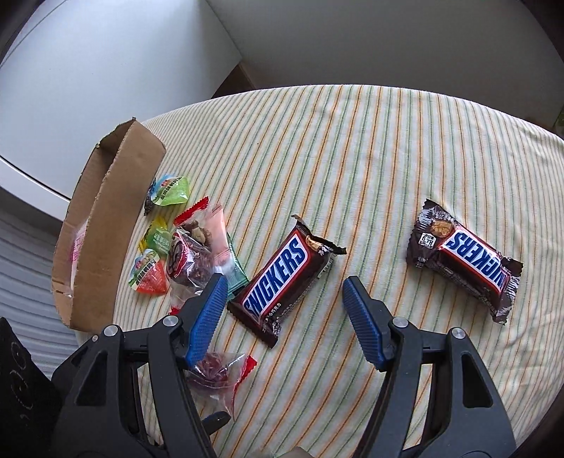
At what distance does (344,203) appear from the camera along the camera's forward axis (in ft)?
0.45

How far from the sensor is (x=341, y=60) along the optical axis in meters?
0.47

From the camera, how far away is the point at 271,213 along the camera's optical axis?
15.2 cm

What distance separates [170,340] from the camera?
0.197ft

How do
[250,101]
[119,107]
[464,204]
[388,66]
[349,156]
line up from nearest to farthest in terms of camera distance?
[464,204] → [349,156] → [250,101] → [119,107] → [388,66]

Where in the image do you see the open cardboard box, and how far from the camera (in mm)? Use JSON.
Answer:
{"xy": [106, 226], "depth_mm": 170}

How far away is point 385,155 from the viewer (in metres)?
0.14

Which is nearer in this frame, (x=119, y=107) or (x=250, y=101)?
(x=250, y=101)

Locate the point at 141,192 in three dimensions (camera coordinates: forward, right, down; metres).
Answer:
(0.214, -0.165, -0.035)

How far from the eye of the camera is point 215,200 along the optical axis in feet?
0.58

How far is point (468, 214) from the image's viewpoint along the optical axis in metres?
0.10

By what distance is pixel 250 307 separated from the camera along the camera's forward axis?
4.69 inches

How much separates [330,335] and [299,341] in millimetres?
19

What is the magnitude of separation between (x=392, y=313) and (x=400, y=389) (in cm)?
6.9

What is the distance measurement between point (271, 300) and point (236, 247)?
2.14 inches

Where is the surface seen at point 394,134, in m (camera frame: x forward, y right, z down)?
(0.138, 0.084, -0.066)

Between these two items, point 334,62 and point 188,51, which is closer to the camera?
point 188,51

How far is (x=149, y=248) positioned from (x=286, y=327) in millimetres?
145
